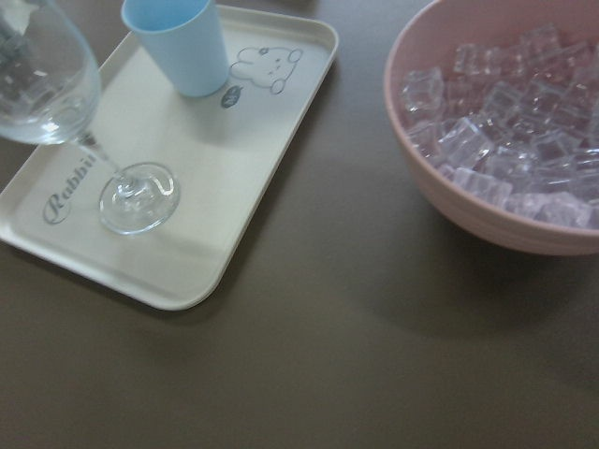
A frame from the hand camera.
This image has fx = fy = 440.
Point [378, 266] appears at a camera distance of 311mm.
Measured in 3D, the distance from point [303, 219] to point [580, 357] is 203mm.
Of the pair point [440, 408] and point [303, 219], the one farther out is point [303, 219].
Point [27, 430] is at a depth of 285mm.
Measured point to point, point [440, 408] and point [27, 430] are 266mm apart.
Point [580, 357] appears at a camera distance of 264mm.
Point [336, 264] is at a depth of 316mm.
